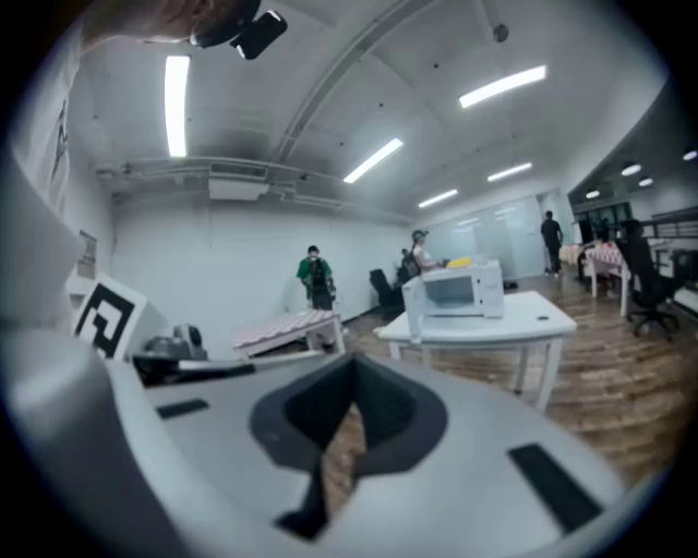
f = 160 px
[request] How far from the spot at column 304, row 144 is the microwave at column 465, row 288?
[A] 11 feet
[B] 23 feet
[reply] A
[request] How far from the spot at column 205, row 250 is the spot at column 250, row 271?
[A] 3 feet
[B] 1 foot
[reply] A
[request] How far from the spot at column 458, row 170 is the spot at column 369, row 203?
[A] 21 feet
[B] 10 feet
[reply] B
[request] How far from the spot at column 425, row 145 is the spot at column 438, row 160?
[reply] 3 feet
[request] Quick one: depth of the microwave at column 465, row 288?
[A] 5 feet
[B] 3 feet
[reply] B
[request] In terms of distance to the camera, which is greater: the spot at column 369, row 203 or the spot at column 304, row 144?
[A] the spot at column 304, row 144
[B] the spot at column 369, row 203
[reply] B
[request] The spot at column 425, row 145 or the spot at column 438, row 160: which one is nearer the camera?
[A] the spot at column 425, row 145
[B] the spot at column 438, row 160
[reply] A
